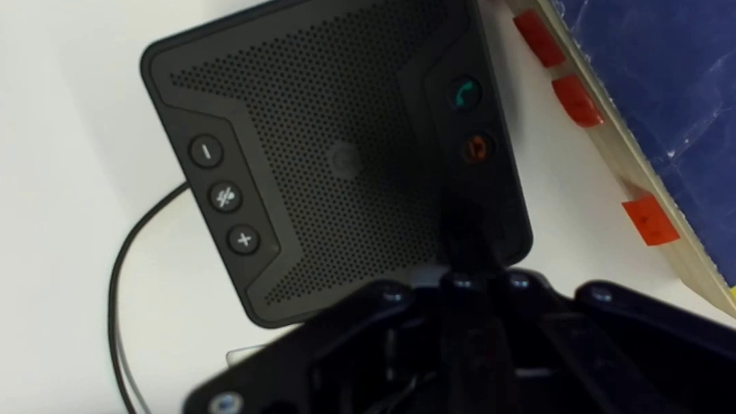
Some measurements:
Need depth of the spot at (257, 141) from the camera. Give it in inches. 7.0 in
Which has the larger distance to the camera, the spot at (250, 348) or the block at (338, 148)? the spot at (250, 348)
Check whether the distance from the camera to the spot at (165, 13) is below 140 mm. no
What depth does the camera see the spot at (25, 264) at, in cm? 27.4 cm
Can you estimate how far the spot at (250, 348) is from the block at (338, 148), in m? 0.160 m
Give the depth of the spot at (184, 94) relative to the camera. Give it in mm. 173 mm
